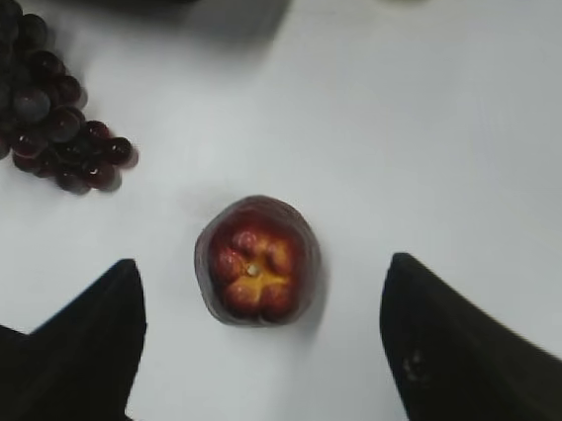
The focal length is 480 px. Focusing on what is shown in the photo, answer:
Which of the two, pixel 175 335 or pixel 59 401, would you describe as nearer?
pixel 59 401

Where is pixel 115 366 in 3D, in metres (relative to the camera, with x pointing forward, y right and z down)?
(0.101, -0.034, 0.032)

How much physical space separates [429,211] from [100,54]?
23.3 cm

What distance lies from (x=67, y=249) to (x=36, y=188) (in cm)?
4.5

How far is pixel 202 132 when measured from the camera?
12.05 inches

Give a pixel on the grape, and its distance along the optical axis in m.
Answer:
(25,100), 0.241 m

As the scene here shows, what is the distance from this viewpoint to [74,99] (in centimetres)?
30.0

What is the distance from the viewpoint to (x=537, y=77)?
0.995 feet

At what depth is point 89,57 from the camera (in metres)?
0.314

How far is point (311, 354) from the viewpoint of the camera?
0.948 feet

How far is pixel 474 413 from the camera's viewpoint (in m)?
0.076

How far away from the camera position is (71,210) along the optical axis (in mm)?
304

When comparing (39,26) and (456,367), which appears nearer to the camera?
(456,367)

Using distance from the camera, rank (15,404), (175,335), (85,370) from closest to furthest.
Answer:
(15,404) < (85,370) < (175,335)

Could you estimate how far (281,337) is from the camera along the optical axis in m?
0.291

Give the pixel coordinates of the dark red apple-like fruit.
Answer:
(257,260)

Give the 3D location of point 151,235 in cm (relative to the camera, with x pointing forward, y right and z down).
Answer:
(30.0, -8.0, 1.6)

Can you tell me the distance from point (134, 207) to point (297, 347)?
132mm

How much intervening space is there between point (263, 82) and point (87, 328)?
24.6 cm
